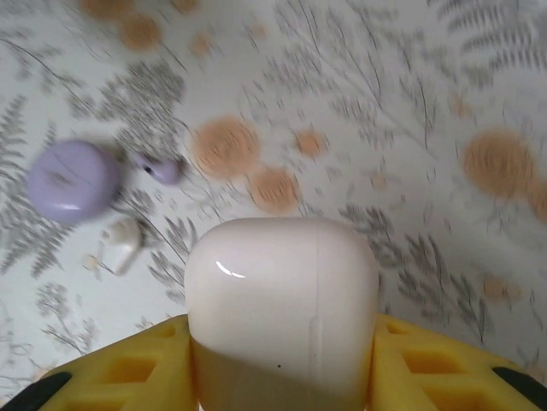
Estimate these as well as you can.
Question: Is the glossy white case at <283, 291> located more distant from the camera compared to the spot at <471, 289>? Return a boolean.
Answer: false

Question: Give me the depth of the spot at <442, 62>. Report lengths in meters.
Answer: 0.227 meters

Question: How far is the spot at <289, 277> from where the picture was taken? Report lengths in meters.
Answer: 0.067 meters

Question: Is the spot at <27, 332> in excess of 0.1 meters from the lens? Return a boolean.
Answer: true

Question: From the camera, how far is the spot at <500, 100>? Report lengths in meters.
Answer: 0.220 meters

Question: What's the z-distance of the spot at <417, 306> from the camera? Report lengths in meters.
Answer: 0.189 meters

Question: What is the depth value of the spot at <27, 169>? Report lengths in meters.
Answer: 0.206 meters

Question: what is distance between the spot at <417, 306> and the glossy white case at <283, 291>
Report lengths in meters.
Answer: 0.150 meters

